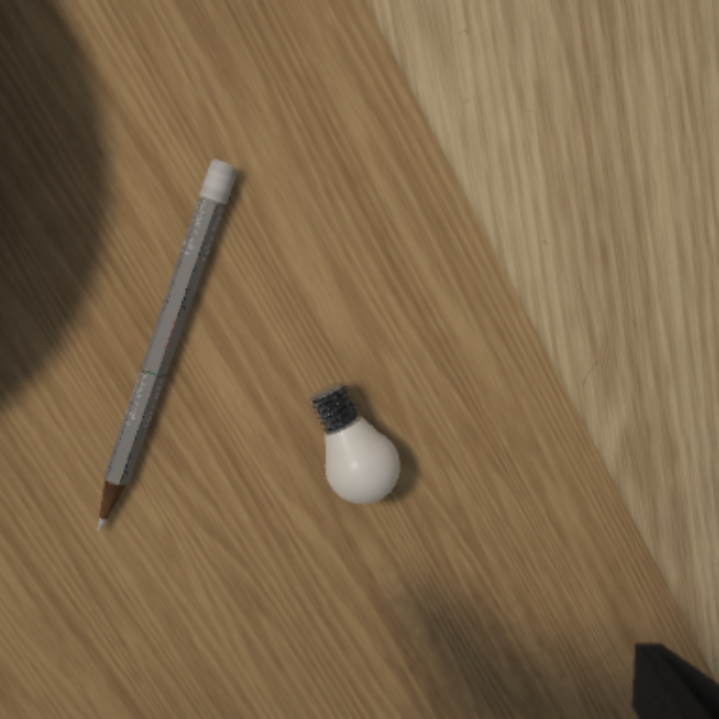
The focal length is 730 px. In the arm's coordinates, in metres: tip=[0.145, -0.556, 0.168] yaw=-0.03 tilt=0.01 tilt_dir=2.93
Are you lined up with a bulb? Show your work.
Bulb: pixel (354, 448)
Going straight down, the gripper lands at: (351, 446)
Error right in the picture ≈ 0.001 m
Error up in the picture ≈ -0.001 m
Picture right, in the arm's axes = (cos(yaw), sin(yaw)) = (cos(-0.03), sin(-0.03)) = (1.000, -0.030)
Picture up, in the arm's axes = (-sin(yaw), cos(yaw)) = (0.030, 1.000)
Move = error right × picture right + error up × picture up = 0.001 × (1.000, -0.030) + (-0.001) × (0.030, 1.000) = (0.001, -0.001) m
Target = tip + move = (0.145, -0.556) + (0.001, -0.001) = (0.146, -0.557) m
Length of the move = √(0.001² + (-0.001)²) = 0.001 m
Lined up (within 0.02 m)? 0.001 < 0.02, so yes
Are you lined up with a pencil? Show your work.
Pencil: pixel (167, 332)
Going straight down, the gripper lands at: (351, 446)
Error right in the picture ≈ -0.054 m
Error up in the picture ≈ 0.031 m
Picture right, in the arm's axes = (cos(yaw), sin(yaw)) = (cos(-0.03), sin(-0.03)) = (1.000, -0.030)
Picture up, in the arm's axes = (-sin(yaw), cos(yaw)) = (0.030, 1.000)
Move = error right × picture right + error up × picture up = -0.054 × (1.000, -0.030) + 0.031 × (0.030, 1.000) = (-0.053, 0.033) m
Target = tip + move = (0.145, -0.556) + (-0.053, 0.033) = (0.092, -0.523) m
Length of the move = √((-0.053)² + 0.033²) = 0.062 m
Lined up (within 0.02 m)? 0.062 ≥ 0.02, so no
